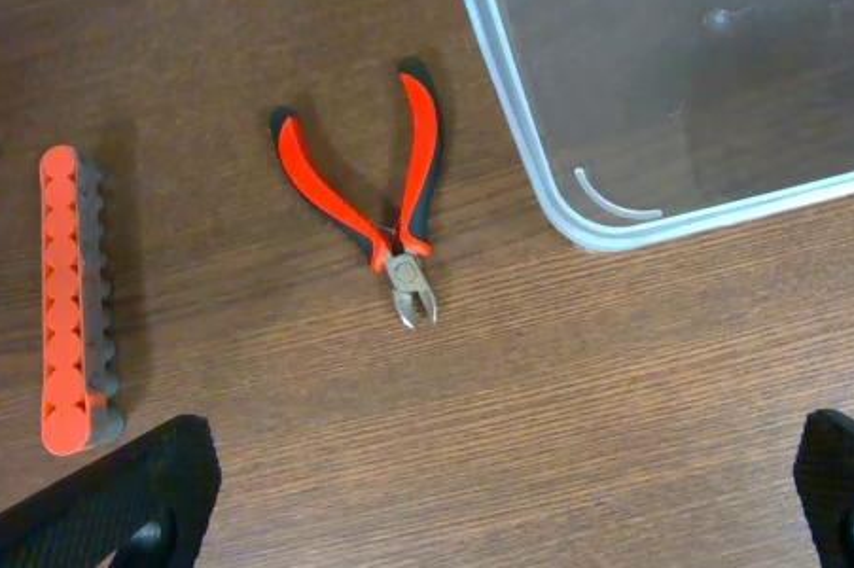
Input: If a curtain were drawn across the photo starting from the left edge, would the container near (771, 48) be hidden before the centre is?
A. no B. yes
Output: A
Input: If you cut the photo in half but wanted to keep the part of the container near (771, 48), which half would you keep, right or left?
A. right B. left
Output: A
